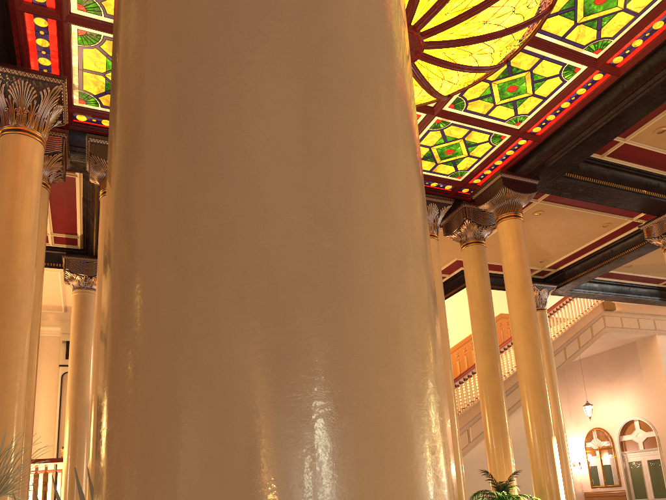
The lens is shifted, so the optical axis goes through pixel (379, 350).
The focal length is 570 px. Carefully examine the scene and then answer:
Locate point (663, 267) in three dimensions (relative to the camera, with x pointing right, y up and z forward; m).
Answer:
(6.27, 1.84, 12.46)

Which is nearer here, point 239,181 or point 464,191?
point 239,181

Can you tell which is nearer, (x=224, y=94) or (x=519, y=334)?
(x=224, y=94)

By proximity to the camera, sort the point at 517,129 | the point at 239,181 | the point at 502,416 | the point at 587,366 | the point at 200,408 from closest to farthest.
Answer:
1. the point at 200,408
2. the point at 239,181
3. the point at 517,129
4. the point at 502,416
5. the point at 587,366

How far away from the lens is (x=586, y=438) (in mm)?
18815

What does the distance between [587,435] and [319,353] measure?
19.8 m

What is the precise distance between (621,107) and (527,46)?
4.79 feet

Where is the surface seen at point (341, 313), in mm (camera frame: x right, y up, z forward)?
(-30, 31, 464)

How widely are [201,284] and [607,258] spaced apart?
1169 centimetres

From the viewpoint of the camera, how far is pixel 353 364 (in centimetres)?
46

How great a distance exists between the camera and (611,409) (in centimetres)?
1800

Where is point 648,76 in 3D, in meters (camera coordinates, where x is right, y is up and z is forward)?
(2.85, 2.92, 6.02)

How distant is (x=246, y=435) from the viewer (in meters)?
0.42

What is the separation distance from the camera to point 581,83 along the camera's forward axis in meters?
6.20

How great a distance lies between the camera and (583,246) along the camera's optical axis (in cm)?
1086

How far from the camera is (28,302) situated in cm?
474

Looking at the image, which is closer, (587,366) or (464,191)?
(464,191)

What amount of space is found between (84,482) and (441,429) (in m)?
8.82

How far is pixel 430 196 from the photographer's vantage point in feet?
25.6

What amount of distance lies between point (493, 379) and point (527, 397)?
828 mm

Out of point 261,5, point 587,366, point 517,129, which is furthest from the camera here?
point 587,366

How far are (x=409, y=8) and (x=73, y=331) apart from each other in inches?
265

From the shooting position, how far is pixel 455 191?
8272 mm
